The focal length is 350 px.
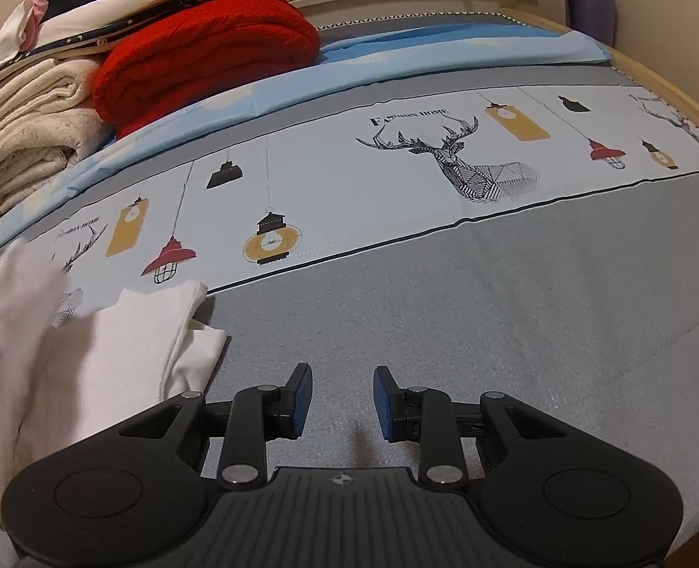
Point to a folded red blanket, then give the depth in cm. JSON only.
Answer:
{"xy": [207, 50], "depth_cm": 61.1}

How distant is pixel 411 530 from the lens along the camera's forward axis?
4.3 centimetres

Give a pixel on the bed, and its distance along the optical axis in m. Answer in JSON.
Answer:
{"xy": [486, 315], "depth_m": 0.268}

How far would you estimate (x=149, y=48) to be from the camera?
1.818 ft

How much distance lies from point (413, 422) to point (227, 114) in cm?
69.2

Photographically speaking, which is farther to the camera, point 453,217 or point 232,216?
point 232,216

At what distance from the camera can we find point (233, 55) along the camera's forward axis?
2.134ft

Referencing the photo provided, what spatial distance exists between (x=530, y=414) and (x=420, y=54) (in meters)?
0.78

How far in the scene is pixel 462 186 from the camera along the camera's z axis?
0.37 meters

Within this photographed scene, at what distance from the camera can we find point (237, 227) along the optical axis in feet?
1.30

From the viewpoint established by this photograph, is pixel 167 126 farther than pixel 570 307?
Yes

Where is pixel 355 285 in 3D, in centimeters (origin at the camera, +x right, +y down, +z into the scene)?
(0.5, 0.2, 31.0)

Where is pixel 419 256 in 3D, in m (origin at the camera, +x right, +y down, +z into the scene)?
(0.065, -0.025, 0.318)

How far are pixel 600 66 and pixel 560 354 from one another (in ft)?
2.96

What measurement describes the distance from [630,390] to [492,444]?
0.23 meters

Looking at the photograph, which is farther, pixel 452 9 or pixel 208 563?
pixel 452 9

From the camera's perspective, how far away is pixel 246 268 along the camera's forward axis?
34.8 centimetres

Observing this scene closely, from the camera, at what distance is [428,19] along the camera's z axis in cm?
95.9

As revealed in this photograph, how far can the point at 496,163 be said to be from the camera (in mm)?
390
